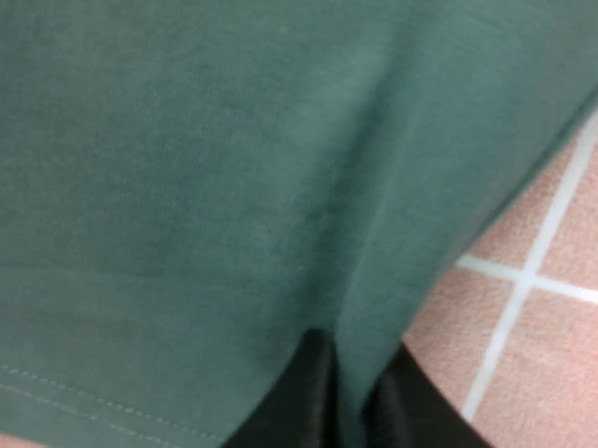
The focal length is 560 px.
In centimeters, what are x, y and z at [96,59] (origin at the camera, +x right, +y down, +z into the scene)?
(-3.3, -2.7, 9.7)

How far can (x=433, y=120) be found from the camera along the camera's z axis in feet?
0.285

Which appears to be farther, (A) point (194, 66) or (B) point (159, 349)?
(B) point (159, 349)

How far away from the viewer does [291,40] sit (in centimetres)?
8.9

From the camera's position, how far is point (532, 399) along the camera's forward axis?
107 millimetres

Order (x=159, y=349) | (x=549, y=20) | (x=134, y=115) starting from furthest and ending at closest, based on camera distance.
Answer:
(x=159, y=349)
(x=134, y=115)
(x=549, y=20)

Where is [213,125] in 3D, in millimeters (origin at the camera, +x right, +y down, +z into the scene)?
(-14, -17, 98)

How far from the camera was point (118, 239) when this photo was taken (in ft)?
0.365

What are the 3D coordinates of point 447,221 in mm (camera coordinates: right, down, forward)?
(24, 0, 91)

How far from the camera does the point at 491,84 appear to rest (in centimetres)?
8.2

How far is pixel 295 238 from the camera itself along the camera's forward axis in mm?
102

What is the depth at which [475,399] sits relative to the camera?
0.110 metres

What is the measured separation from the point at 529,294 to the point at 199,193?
0.062 m

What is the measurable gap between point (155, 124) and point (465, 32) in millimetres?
53

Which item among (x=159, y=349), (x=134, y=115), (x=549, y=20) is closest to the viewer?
(x=549, y=20)

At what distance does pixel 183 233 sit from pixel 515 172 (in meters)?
0.060

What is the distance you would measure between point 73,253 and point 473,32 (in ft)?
0.278

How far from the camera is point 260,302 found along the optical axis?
0.109m

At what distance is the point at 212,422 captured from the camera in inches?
4.95

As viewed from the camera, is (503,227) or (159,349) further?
(159,349)

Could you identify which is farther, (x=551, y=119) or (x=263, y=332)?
(x=263, y=332)

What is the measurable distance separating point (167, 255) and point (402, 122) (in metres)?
0.052
